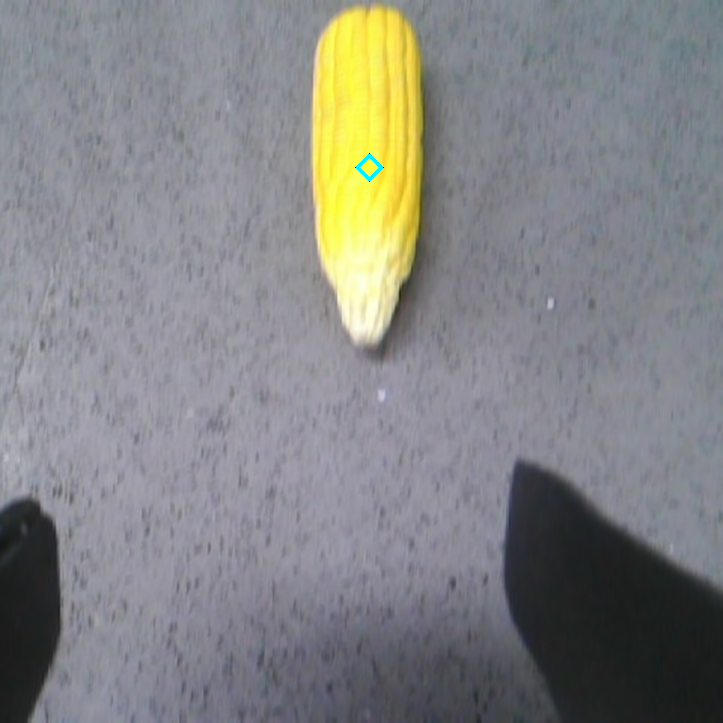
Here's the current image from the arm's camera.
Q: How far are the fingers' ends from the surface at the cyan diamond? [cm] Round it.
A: 22 centimeters.
